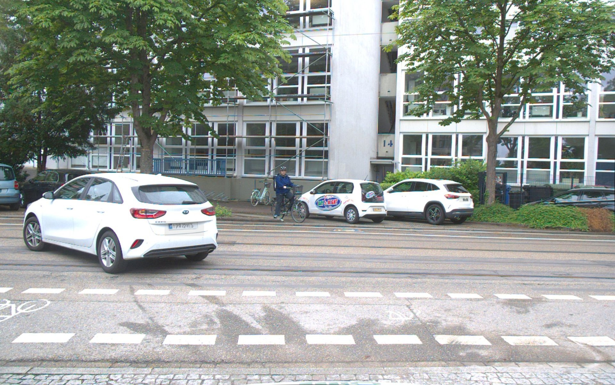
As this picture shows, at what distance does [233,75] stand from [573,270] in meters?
14.3

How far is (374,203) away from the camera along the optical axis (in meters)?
18.0

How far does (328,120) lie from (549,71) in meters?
11.6

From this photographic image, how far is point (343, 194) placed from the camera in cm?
1830

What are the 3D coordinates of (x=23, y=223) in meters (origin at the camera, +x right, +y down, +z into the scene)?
(-8.29, 0.93, 14.86)

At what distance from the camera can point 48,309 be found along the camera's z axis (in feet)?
19.8

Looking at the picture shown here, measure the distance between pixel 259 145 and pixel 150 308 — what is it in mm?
24506

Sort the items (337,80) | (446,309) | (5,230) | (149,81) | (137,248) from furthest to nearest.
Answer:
1. (337,80)
2. (149,81)
3. (5,230)
4. (137,248)
5. (446,309)

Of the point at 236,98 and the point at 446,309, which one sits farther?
the point at 236,98

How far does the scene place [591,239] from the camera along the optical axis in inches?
592

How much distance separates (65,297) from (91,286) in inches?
23.7

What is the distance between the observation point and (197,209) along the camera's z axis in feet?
25.9

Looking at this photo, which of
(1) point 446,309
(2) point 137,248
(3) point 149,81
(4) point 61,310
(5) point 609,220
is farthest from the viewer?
(3) point 149,81

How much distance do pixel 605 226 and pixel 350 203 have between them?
8.81 metres

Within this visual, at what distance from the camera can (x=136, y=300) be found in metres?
6.51

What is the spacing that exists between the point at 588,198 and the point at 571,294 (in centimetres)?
1534

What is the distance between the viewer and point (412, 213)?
19273mm

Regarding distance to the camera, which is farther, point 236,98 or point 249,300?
point 236,98

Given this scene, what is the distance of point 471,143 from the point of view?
1418 inches

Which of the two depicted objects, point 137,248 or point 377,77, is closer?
point 137,248

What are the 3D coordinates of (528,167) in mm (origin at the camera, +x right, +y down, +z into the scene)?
(13033, -1261, 31261)

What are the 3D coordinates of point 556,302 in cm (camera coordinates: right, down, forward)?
(327, 144, 692)

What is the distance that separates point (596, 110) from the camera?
1171 inches
